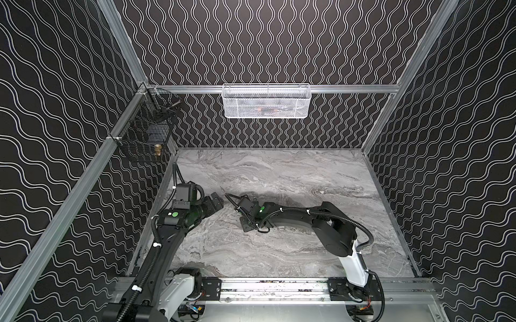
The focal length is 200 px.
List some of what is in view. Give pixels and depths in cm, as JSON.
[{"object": "items in white basket", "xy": [258, 109], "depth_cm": 97.5}, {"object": "aluminium base rail", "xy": [414, 292], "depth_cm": 76.9}]
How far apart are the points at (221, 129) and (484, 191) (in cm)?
108.9
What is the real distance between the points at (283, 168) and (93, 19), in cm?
96.2
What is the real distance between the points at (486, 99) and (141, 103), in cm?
120.0
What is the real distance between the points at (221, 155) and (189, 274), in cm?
68.9
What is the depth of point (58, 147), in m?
1.080
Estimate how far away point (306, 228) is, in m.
0.555
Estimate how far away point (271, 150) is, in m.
1.220
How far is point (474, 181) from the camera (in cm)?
60.7
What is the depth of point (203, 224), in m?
0.925
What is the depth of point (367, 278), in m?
0.641
